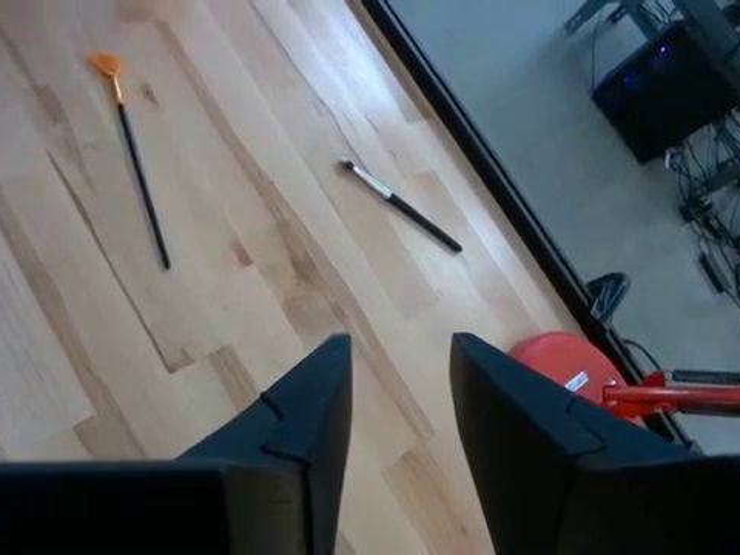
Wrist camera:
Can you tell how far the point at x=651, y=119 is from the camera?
241.5 centimetres
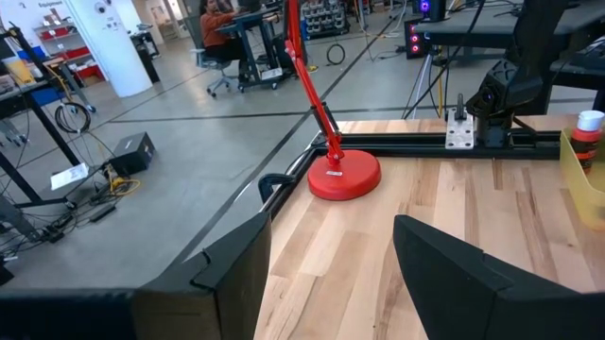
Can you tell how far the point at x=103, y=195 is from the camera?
265.0 centimetres
